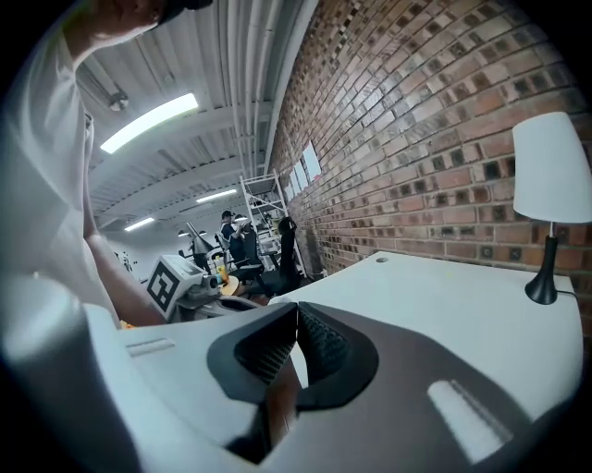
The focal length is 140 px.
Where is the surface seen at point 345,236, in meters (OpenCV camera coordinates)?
(0.352, 0.011, 1.003)

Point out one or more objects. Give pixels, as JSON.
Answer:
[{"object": "white lamp", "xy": [552, 171]}]

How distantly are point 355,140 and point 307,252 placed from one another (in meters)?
1.61

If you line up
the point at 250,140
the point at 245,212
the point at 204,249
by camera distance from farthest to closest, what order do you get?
the point at 245,212 → the point at 250,140 → the point at 204,249

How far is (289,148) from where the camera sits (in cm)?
149.2

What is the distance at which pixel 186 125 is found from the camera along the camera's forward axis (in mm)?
1330

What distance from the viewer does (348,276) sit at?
0.56 metres

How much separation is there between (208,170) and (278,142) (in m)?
2.28

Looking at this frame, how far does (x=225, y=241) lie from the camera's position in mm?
2604

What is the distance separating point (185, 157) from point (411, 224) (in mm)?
3745

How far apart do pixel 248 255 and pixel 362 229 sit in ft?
6.33

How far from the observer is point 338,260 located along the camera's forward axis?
1214mm

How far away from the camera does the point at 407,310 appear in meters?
0.27

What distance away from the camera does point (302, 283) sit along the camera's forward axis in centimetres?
234.6

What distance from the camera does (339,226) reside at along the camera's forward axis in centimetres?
105.0

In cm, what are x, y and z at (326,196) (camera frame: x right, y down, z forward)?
(22.7, -31.0, 109.4)

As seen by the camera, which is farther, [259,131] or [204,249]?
[259,131]

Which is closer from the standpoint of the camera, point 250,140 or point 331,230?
point 331,230
